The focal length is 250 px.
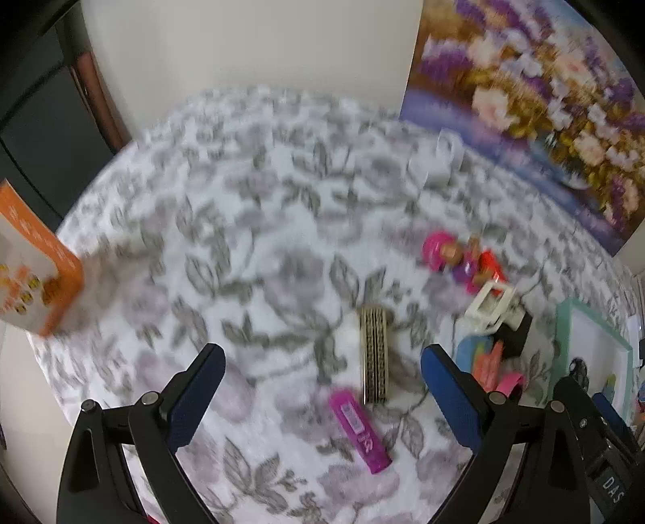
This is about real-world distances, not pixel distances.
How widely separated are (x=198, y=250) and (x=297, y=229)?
11.0cm

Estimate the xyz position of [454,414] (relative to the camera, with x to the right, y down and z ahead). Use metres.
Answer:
(0.049, 0.051, 0.072)

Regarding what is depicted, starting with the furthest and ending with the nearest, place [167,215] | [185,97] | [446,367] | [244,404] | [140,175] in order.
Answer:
[185,97], [140,175], [167,215], [244,404], [446,367]

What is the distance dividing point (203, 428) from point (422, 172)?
0.366m

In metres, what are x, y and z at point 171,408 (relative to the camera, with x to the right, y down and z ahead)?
(-0.049, 0.043, 0.061)

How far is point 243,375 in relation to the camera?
192mm

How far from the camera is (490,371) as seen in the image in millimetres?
171

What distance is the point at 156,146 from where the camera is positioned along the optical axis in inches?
13.58

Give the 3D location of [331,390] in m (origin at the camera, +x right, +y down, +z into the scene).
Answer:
(0.008, 0.094, 0.189)

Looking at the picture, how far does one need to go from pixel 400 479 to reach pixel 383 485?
0.015 m

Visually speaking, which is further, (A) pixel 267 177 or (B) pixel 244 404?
(A) pixel 267 177

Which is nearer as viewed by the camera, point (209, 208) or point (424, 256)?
point (424, 256)

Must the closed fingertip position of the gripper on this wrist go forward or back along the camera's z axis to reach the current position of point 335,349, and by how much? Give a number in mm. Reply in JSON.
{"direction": "forward", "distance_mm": 73}

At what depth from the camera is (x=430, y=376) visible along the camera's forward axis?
3.85 inches

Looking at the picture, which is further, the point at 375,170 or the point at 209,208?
the point at 375,170

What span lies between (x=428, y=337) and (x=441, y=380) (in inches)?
5.12

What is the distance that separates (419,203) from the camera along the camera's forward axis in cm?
27.3

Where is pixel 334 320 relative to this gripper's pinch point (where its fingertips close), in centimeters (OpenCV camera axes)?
(1.2, 0.3, 8.4)

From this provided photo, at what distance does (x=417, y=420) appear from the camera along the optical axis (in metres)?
0.175

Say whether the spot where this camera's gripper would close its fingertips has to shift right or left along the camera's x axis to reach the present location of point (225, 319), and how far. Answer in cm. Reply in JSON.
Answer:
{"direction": "left", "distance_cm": 8.7}

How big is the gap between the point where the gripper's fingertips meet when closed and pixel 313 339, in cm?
7.9

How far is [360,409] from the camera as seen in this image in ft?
0.575

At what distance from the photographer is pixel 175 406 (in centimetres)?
6.3

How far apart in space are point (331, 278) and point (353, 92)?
39.1cm

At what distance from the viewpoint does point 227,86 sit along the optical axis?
1.484ft

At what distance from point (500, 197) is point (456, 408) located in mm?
351

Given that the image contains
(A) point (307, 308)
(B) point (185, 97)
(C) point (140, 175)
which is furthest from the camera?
(B) point (185, 97)
